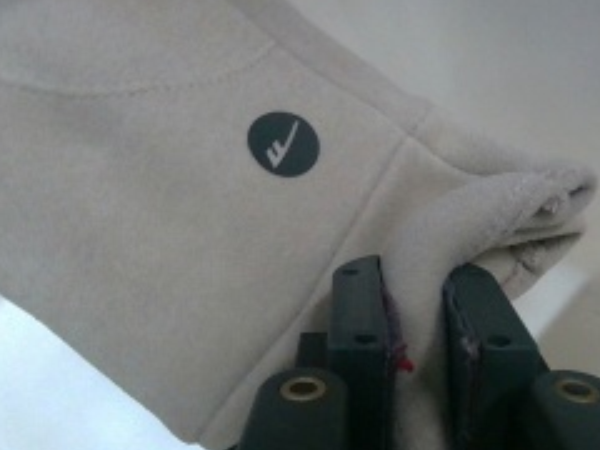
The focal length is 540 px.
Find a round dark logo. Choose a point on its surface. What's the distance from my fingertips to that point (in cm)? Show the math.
Where the fingertips would meet: at (404, 323), depth: about 11.4 cm
Round dark logo: at (281, 136), depth: about 13.9 cm
Forward = object depth - fingertip depth = 13.9 - 11.4 = 2.5 cm
Right of the fingertips: about -2.9 cm
Down from the fingertips: about -4.6 cm
Straight-line distance = sqrt(forward^2 + right^2 + down^2) = sqrt(2.5^2 + (-2.9)^2 + (-4.6)^2) = 6.0 cm
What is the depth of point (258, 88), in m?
0.15
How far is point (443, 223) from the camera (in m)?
0.11
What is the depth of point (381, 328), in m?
0.08
